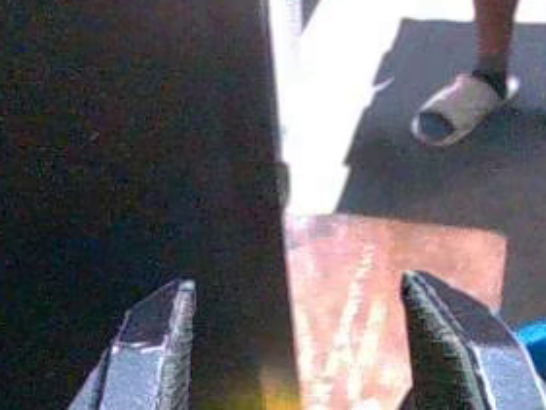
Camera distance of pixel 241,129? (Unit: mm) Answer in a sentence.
From where the picture was taken, pixel 241,129 is about 391 millimetres away.
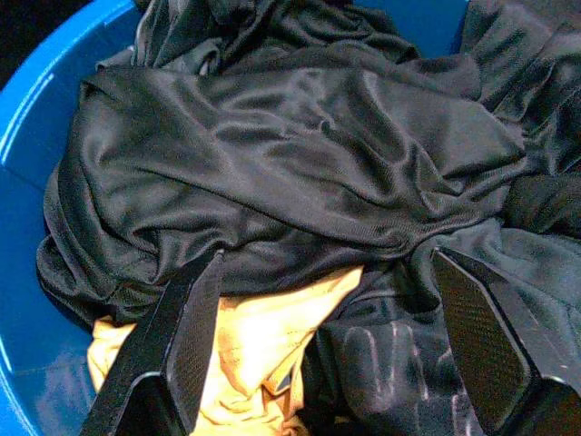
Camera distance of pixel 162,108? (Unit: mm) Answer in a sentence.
From where the picture was taken, pixel 162,108 is about 168 millimetres away.
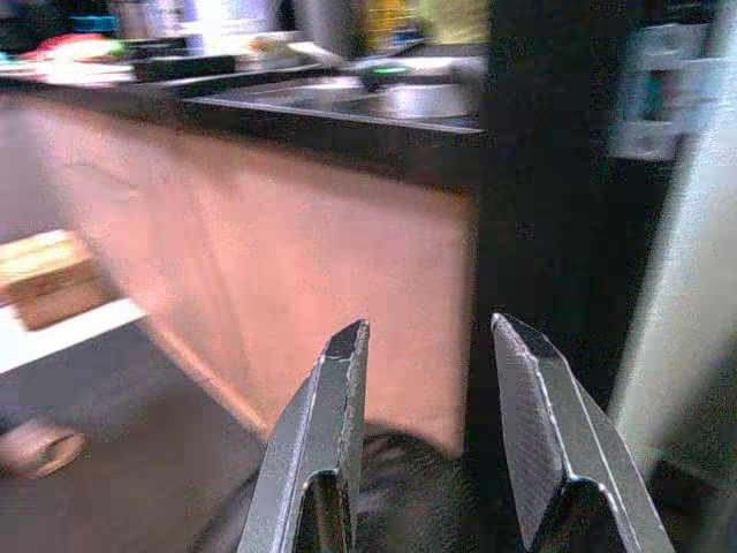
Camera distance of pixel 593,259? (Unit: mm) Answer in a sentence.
From where the picture was taken, pixel 593,259 is about 301 millimetres away.
